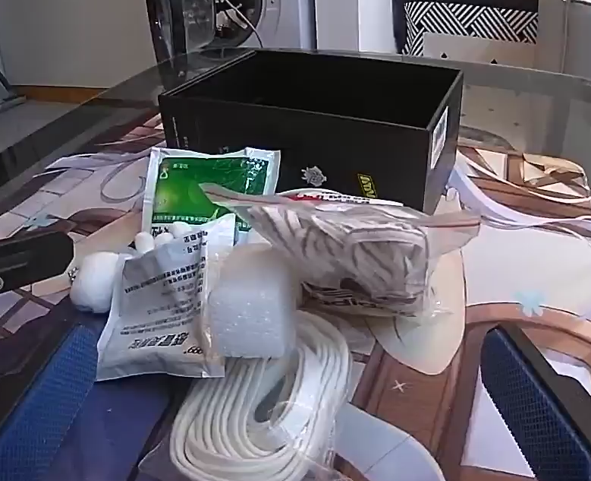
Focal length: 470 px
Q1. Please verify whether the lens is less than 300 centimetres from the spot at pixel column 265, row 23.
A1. yes

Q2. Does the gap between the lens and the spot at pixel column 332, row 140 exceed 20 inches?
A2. no

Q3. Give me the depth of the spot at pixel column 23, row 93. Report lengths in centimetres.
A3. 205.9 centimetres

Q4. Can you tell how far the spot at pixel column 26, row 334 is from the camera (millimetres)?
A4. 219 millimetres

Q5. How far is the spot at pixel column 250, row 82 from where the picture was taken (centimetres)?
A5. 37.1 centimetres

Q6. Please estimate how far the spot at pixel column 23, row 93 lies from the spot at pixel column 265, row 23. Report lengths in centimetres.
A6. 159.2 centimetres

